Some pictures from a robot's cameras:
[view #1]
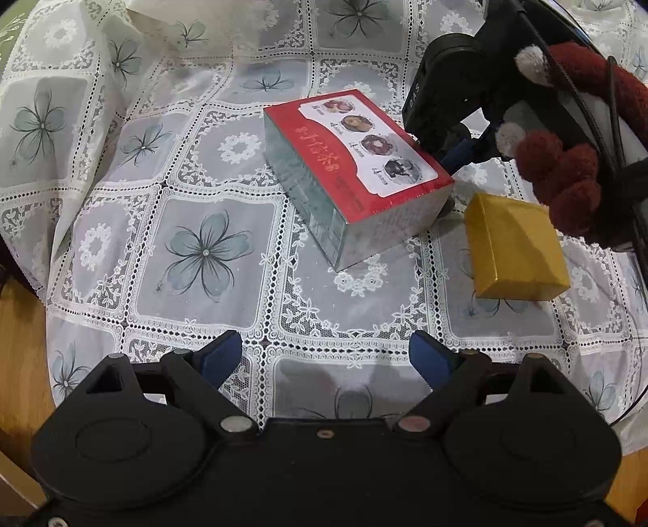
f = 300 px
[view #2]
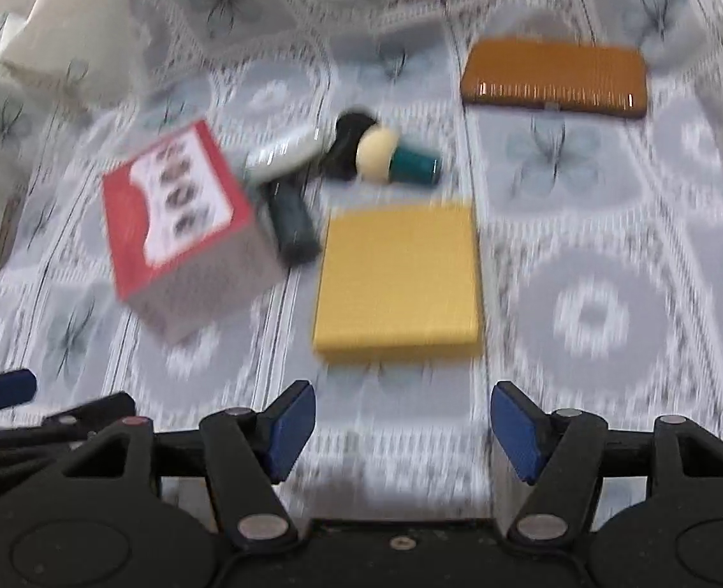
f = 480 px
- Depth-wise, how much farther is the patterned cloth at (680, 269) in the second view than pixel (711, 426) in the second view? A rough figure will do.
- Roughly 46 mm
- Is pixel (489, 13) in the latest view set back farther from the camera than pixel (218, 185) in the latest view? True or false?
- True
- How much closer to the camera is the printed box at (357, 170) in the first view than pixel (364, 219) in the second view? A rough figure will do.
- 78 mm
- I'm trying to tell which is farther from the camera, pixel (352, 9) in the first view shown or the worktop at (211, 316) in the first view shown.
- Pixel (352, 9) in the first view shown
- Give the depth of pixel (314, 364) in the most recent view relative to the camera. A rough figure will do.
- Roughly 271 mm
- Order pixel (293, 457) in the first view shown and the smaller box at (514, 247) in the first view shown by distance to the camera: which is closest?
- Pixel (293, 457) in the first view shown
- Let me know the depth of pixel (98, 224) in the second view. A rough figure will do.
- Roughly 399 mm
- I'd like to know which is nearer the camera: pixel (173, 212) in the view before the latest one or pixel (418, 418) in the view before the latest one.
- Pixel (418, 418) in the view before the latest one
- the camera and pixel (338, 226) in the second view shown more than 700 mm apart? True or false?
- False
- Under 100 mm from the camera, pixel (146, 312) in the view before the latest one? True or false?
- False
